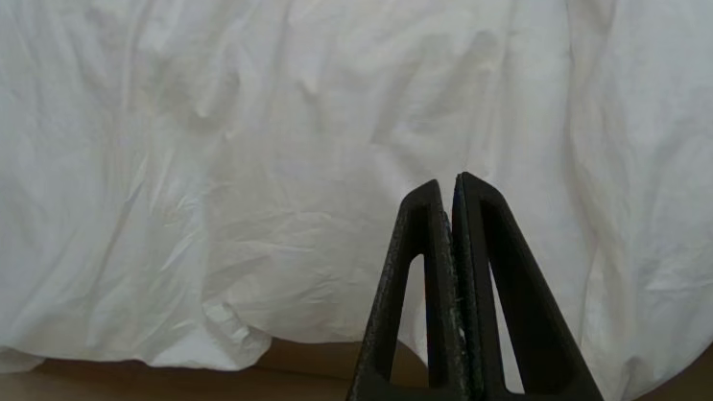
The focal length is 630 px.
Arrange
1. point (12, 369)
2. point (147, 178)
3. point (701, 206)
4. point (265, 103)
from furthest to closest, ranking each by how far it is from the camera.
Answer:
point (12, 369)
point (147, 178)
point (265, 103)
point (701, 206)

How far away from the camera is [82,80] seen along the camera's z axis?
1.937 feet

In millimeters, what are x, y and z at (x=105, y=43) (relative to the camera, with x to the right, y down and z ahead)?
(-226, -142, 581)

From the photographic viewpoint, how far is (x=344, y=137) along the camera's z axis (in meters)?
0.488

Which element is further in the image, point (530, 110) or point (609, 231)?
point (530, 110)

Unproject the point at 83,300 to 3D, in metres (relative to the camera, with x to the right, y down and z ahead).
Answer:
(-0.259, 0.096, 0.605)

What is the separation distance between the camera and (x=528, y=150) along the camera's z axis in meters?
0.481

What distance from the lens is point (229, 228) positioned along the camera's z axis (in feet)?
1.794

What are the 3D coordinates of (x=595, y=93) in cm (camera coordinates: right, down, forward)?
(17.1, -7.7, 43.3)

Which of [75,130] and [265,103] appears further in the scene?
[75,130]

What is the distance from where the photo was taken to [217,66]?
552 mm

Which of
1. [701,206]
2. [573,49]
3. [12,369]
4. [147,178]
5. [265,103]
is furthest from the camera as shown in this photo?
[12,369]

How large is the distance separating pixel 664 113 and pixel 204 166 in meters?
0.391

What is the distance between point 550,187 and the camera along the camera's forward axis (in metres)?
0.470

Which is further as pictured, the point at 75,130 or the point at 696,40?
the point at 75,130

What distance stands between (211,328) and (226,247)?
0.106 meters

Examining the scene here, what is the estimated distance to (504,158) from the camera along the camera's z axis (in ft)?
1.602

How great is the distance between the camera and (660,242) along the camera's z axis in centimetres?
42.1

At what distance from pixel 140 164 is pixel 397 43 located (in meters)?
0.263

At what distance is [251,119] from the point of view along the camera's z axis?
526mm

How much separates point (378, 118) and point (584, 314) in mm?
217

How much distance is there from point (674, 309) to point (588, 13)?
228 mm

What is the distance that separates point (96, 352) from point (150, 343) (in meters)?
0.060
